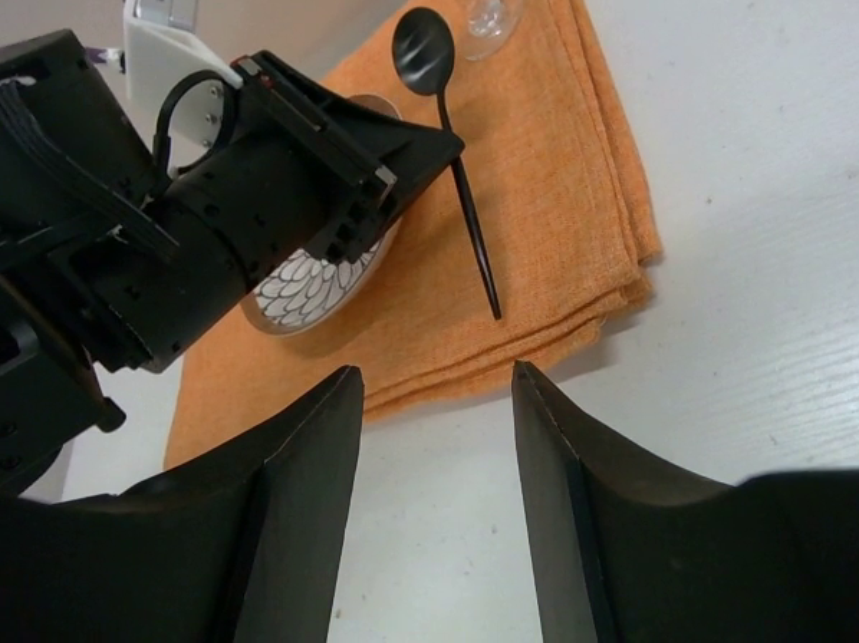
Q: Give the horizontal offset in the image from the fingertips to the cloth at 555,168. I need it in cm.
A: right: 6 cm
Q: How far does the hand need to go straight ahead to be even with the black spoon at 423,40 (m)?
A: ~0.27 m
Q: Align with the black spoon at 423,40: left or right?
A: left
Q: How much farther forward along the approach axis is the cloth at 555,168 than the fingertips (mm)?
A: ~193 mm
